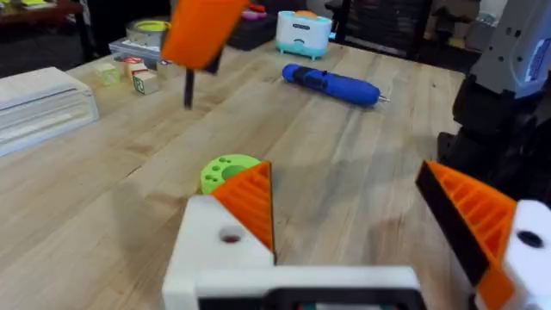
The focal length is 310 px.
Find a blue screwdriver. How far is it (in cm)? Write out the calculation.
Location: (347, 89)
Opposite edges: (284, 68), (385, 101)
Size in the image = sqrt((385 - 284)^2 + (101 - 68)^2) = 106 px
True size: about 22.0 cm
Distance from the camera = focal length * true size / size in the image = 310 * 22.0 / 106 = 64.3 cm
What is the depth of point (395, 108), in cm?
63.0
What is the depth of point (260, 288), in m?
0.101
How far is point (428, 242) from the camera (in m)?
0.365
